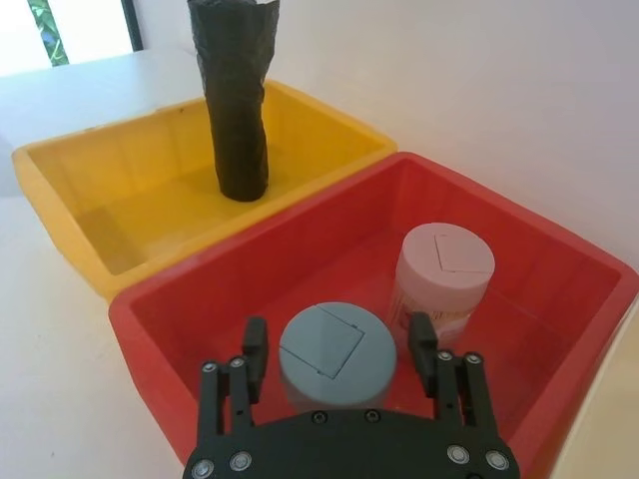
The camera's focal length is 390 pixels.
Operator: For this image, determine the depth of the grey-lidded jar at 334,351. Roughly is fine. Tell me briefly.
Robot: 160mm from the camera.
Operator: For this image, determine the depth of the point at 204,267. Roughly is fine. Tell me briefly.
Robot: 215mm from the camera.
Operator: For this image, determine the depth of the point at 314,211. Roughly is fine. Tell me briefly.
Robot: 258mm from the camera.
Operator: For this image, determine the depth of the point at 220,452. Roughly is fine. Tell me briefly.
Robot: 103mm from the camera.
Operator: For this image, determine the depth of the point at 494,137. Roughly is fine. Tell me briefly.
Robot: 324mm from the camera.
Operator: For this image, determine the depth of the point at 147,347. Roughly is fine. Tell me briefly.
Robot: 173mm from the camera.
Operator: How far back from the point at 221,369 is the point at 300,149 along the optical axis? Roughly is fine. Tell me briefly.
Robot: Around 242mm, I think.
